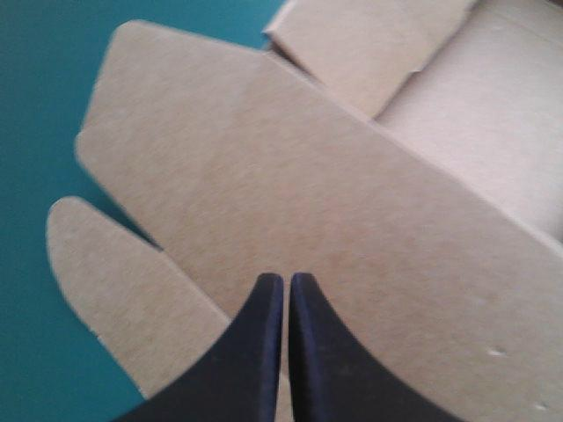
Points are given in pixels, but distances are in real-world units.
**Question:** Can you measure point (341, 360) to point (98, 54)?
**Answer:** 444 mm

**Question:** Tell me the distance between the camera and point (553, 71).
**Answer:** 335 mm

**Question:** What's the z-distance of point (341, 360) from the camera?
**Answer:** 78 mm

**Question:** Compared with point (98, 54), is point (341, 350) farther from the camera?
**Answer:** no

**Question:** For my depth test, please say which of point (96, 186) and point (559, 40) is the farther object.
**Answer:** point (96, 186)

**Question:** From this vantage point, how far off is point (60, 45)?
**Answer:** 457 mm

**Question:** Find the distance between point (559, 40) and point (341, 350).
**Answer:** 361 mm

